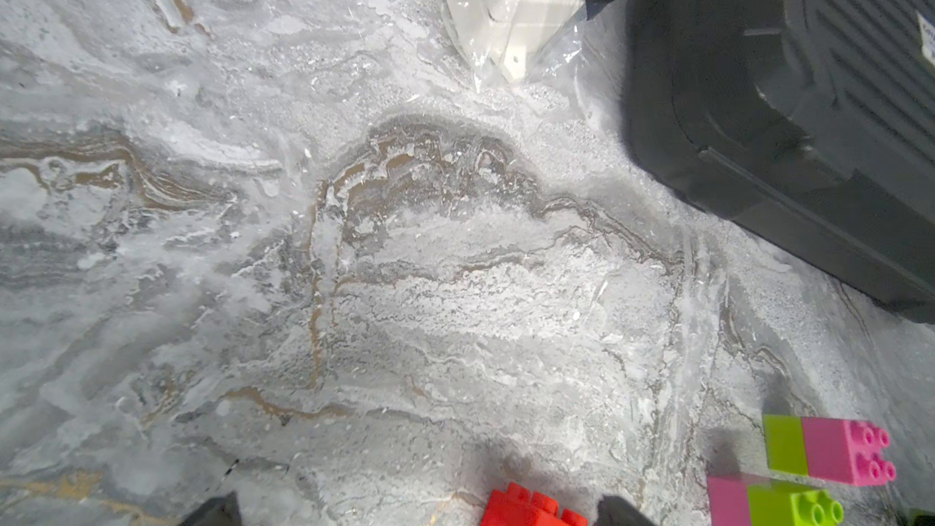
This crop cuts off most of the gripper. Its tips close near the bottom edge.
From the wrist camera view, how far is the black case near (798, 120) from the fingertips?
Options: 48.8cm | 102.3cm | 23.3cm
23.3cm
What is the distance that the fingertips are from the lime brick near (795, 511)?
Options: 19.9cm | 6.2cm | 11.1cm
19.9cm
What's the lateral misalignment of the magenta brick near (843, 445) relative to the jaws?
Options: 22.8cm to the right | 22.8cm to the left
22.8cm to the right
So how far away from us is the magenta brick near (843, 445) in this picture?
Options: 12.7cm | 32.5cm | 20.3cm
20.3cm
